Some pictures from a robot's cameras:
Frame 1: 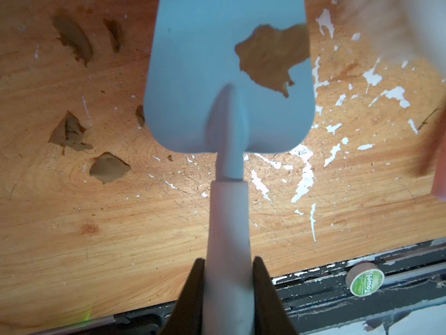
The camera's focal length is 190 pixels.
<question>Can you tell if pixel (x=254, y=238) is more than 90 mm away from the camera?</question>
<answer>yes</answer>
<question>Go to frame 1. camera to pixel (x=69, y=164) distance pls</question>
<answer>156 mm</answer>
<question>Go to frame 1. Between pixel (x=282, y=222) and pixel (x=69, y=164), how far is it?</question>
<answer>204 mm</answer>
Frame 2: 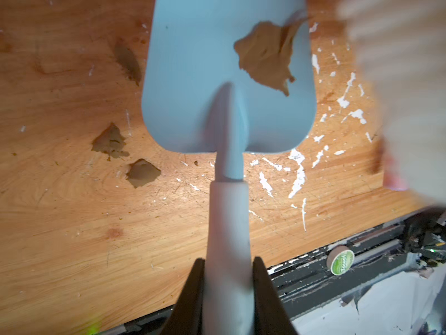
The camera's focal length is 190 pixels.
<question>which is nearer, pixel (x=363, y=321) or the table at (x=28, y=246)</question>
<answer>the table at (x=28, y=246)</answer>
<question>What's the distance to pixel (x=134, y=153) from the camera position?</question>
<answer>171 mm</answer>
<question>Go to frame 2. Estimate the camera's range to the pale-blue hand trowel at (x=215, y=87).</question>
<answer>99 mm</answer>
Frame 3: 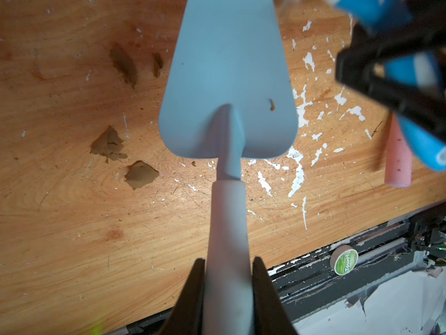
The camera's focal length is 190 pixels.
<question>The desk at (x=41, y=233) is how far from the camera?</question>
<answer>175 mm</answer>
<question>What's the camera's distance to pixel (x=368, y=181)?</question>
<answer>265 mm</answer>
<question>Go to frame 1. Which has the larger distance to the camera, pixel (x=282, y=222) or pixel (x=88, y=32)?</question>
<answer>pixel (x=282, y=222)</answer>
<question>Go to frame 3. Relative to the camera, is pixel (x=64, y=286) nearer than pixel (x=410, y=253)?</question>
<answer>yes</answer>
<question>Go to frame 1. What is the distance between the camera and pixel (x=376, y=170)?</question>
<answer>187 mm</answer>
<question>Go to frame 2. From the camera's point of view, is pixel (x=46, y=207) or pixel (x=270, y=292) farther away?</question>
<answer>pixel (x=46, y=207)</answer>
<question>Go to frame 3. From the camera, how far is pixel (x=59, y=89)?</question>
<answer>146 mm</answer>
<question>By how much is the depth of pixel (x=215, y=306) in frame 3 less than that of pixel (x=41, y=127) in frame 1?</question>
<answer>77 mm</answer>
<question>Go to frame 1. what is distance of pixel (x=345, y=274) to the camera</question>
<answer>245 mm</answer>
